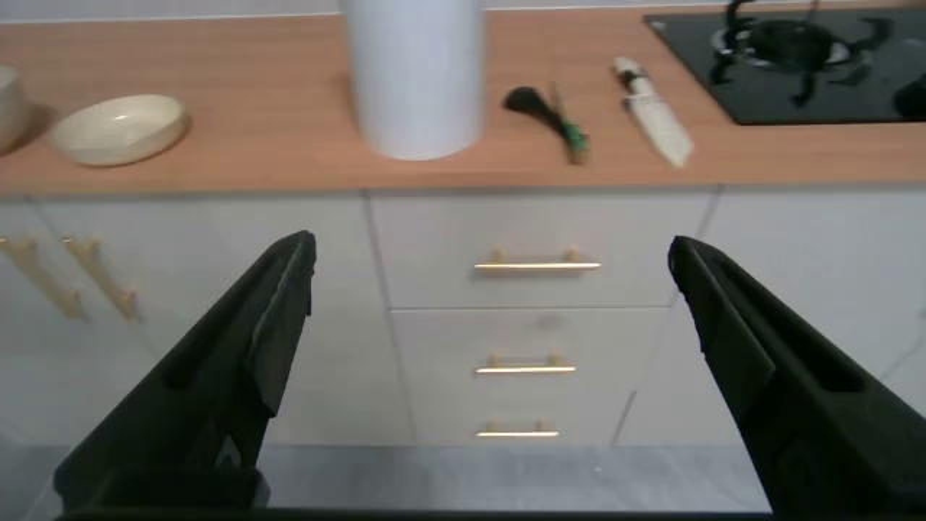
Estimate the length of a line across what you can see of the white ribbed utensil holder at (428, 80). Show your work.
True span ~ 13.7 cm
Edge pixels: (353, 80), (483, 80)
Apparent span = 483 - 353 = 130 px
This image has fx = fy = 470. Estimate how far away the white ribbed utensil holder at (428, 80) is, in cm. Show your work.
Depth = focal length * true span / apparent span = 470 * 13.7 / 130 = 49.5 cm
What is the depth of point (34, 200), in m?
0.540
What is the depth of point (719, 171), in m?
0.499
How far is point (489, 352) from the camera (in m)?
0.754
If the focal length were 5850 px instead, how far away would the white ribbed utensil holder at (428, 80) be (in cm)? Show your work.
Depth = focal length * true span / apparent span = 5850 * 13.7 / 130 = 616.5 cm
